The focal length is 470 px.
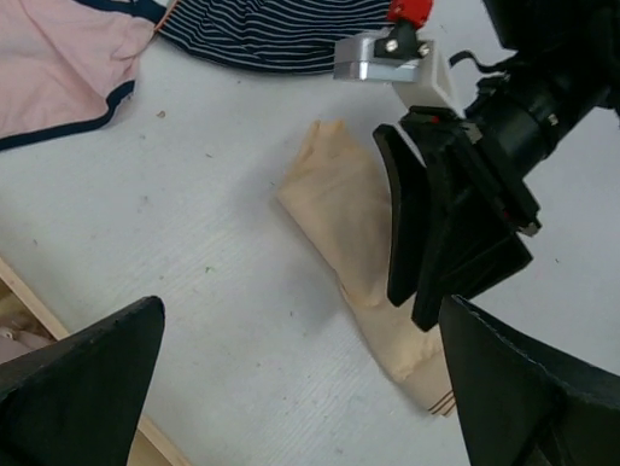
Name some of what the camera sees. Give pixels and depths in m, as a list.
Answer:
- cloth (339, 204): 0.377 m

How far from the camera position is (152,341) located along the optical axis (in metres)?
0.139

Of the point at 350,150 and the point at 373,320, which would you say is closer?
the point at 373,320

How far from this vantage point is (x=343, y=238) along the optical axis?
37.2 centimetres

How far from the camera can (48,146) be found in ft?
1.084

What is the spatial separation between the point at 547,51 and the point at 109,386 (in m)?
0.280

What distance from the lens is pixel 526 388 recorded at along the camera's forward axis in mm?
86

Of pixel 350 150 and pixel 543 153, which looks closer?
pixel 543 153

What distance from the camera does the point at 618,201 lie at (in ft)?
1.708

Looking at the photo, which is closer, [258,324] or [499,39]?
[499,39]

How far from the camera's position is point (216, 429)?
0.318 metres

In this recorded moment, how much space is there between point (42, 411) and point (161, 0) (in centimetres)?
38.2

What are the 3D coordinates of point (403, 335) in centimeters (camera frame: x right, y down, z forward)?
(7.5, 8.1, 37.4)

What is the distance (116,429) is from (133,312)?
0.029m

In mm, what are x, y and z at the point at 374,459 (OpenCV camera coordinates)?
(48, 169, 350)

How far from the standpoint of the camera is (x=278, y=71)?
15.64 inches

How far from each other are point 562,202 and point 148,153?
413 mm

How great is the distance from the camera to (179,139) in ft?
1.192
